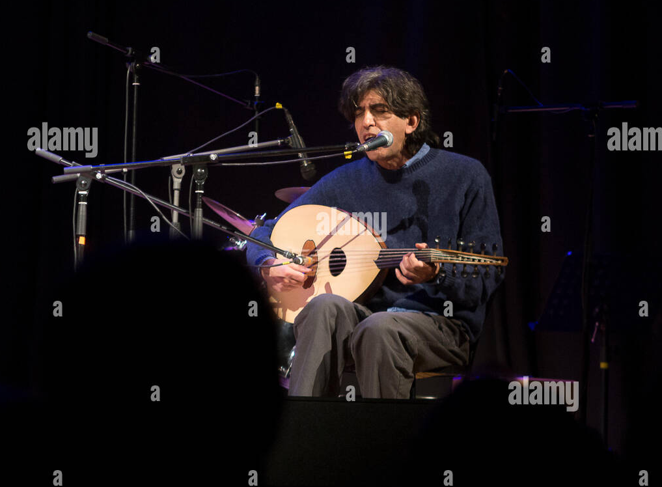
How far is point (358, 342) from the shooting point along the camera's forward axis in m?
5.09

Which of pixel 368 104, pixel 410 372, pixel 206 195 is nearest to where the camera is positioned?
pixel 410 372

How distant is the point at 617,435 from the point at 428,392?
105cm

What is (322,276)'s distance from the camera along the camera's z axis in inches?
228

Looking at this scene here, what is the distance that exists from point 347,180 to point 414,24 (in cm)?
164

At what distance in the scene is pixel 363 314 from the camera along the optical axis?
548 centimetres

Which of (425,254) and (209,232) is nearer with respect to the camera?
(425,254)

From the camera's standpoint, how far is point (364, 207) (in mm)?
6133

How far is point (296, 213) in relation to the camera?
6.07 meters

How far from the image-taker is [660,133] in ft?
23.2

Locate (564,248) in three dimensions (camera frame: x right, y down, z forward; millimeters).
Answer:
(1082, 23, 7370)

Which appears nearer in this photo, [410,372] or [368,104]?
[410,372]

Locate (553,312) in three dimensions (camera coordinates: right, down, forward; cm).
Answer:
(75, 23, 532)

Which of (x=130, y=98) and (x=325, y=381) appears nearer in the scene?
(x=325, y=381)

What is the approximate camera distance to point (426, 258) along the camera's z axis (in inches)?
207

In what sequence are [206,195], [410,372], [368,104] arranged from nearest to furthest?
[410,372], [368,104], [206,195]

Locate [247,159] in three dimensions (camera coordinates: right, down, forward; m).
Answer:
(-0.25, -0.25, 4.69)

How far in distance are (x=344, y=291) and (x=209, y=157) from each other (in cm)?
122

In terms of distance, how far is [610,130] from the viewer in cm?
691

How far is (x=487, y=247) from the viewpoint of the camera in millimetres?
5591

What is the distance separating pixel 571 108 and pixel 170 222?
1602mm

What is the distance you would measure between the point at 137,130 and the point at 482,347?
1.92m

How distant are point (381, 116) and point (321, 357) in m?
1.31
